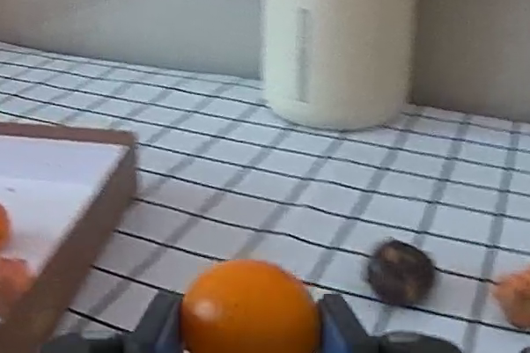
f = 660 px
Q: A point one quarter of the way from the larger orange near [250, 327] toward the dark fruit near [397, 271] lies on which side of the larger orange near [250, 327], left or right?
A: Right.
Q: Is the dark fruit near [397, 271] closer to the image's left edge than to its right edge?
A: No.
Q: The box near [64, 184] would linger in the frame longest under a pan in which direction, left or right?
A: Left.
